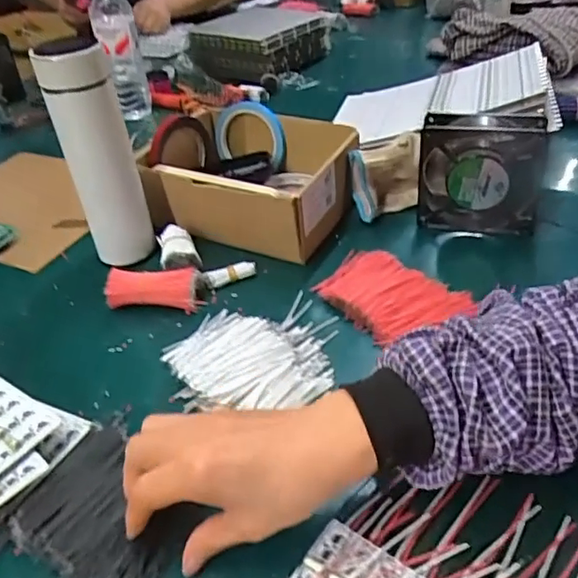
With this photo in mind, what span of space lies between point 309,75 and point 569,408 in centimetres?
93.2

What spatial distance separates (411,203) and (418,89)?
1.062 feet

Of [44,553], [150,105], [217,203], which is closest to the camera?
[44,553]

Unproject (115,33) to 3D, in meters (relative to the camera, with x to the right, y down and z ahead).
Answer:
(-0.280, -0.412, 0.884)

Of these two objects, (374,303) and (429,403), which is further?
(374,303)

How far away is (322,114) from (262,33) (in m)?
0.438

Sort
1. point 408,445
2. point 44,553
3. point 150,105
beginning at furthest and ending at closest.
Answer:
point 150,105
point 44,553
point 408,445

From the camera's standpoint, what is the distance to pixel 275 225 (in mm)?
566

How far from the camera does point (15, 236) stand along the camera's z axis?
66.7 cm

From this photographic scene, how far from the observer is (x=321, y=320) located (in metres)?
0.516

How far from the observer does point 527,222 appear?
0.572 metres

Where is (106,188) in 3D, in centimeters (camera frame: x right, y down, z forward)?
(-18.7, -10.3, 57.1)

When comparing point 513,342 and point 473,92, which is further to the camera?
point 473,92

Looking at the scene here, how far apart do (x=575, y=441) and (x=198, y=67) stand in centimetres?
107.3

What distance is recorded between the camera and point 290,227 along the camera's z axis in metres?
0.557

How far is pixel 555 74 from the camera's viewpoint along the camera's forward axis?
89.6 centimetres

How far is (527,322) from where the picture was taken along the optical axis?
0.331 m

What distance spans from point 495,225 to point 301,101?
0.543 metres

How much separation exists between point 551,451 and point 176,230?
41.7cm

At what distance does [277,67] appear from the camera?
107.4 cm

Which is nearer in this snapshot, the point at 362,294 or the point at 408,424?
the point at 408,424

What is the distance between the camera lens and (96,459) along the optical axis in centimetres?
39.8

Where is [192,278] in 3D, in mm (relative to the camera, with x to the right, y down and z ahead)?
(-93, -11, 537)
